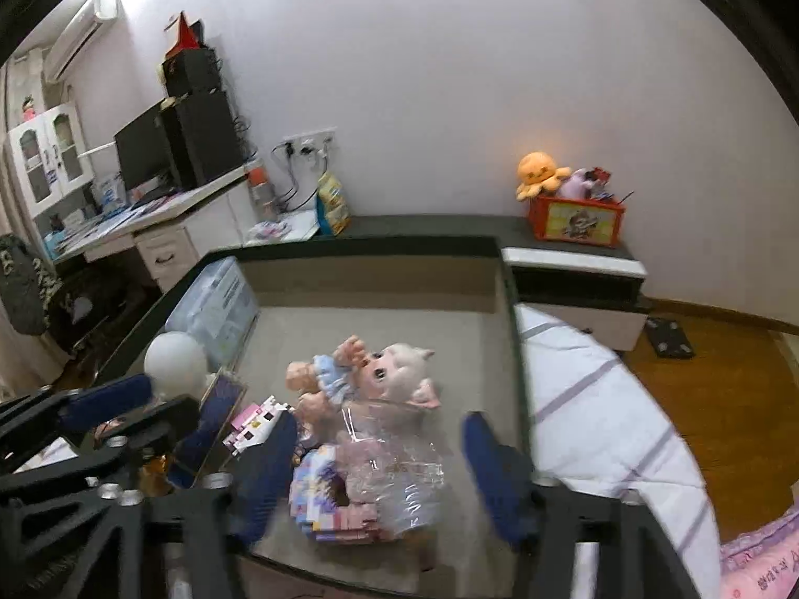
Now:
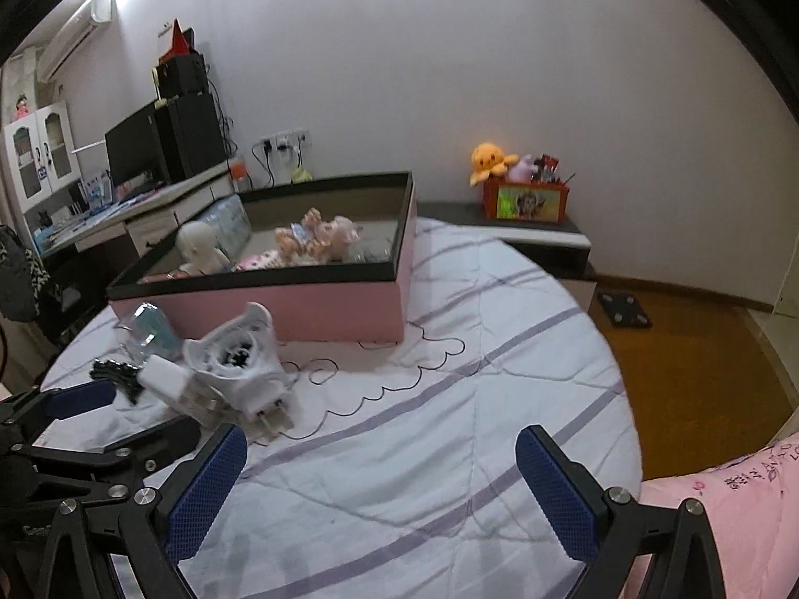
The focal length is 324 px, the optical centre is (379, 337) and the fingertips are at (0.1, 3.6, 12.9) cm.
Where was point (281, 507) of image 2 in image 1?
out of view
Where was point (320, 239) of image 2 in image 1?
[366, 393]
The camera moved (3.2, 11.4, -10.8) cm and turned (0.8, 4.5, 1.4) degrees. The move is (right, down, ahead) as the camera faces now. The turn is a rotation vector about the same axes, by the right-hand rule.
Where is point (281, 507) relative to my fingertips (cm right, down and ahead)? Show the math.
Match in image 1: out of view, so can't triangulate
Depth ≈ 12.7 cm
Right of the camera ≈ -4.4 cm
Down from the camera ≈ 7.7 cm
Offset = (right, down, depth) − fingertips = (-4.4, 7.7, 12.7) − (0.1, 3.6, 12.9) = (-4.5, 4.1, -0.2) cm
Between the fingers? no
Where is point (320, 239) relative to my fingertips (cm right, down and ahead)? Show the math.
Match in image 1: (366, 393)
Lens distortion: small
With the camera's turn undone = (366, 393) rotated by (-0.8, -4.5, -1.4) degrees = (342, 399)
Parallax in y = 399 − 239 = 160 px
Pixels from centre = 399 − 337 = 62 px
Depth = (focal length × move down − pixels from centre × move ahead) ÷ parallax = (324 × 11.4 − 62 × (-10.8)) ÷ 160 = (3693.6 − (-669.6)) ÷ 160 = 4363.2 ÷ 160 = 27.3 cm
Right of the camera ≈ -5.2 cm
Down from the camera ≈ -8.6 cm
Offset = (right, down, depth) − fingertips = (-5.2, -8.6, 27.3) − (0.1, 3.6, 12.9) = (-5.3, -12.2, 14.4) cm
Between the fingers? no
